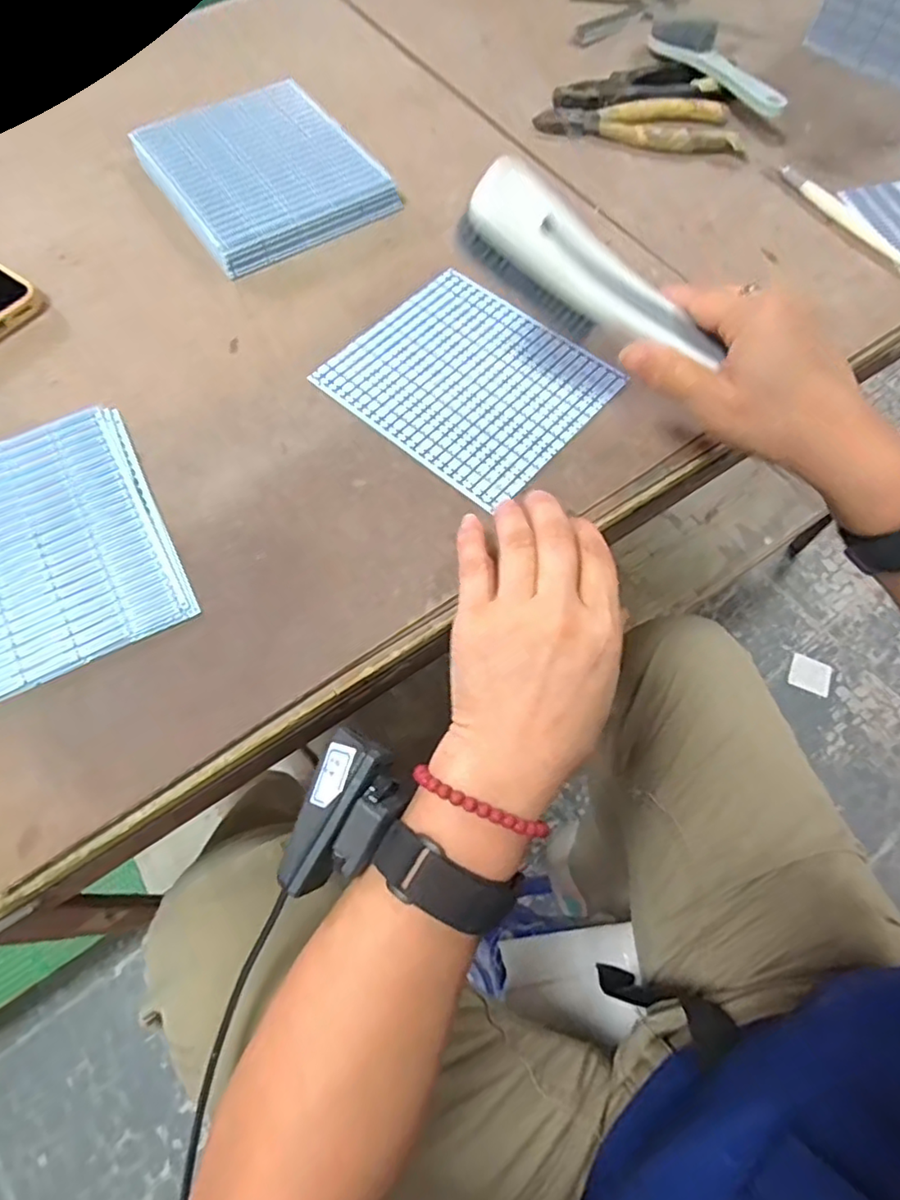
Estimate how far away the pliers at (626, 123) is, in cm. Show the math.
Edge pixels: (533, 125), (736, 134)
Physical size parallel to the image plane: about 16.5 cm
Size in the image = sqrt((736 - 533)^2 + (134 - 125)^2) = 203 px
Focal length: about 620 px
Depth = focal length * physical size / size in the image = 620 * 16.5 / 203 = 50.4 cm
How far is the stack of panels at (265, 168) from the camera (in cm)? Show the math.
Edge pixels: (130, 134), (401, 207)
Physical size parallel to the image plane: about 21.1 cm
Size in the image = sqrt((401 - 130)^2 + (207 - 134)^2) = 281 px
Depth = focal length * physical size / size in the image = 620 * 21.1 / 281 = 46.6 cm
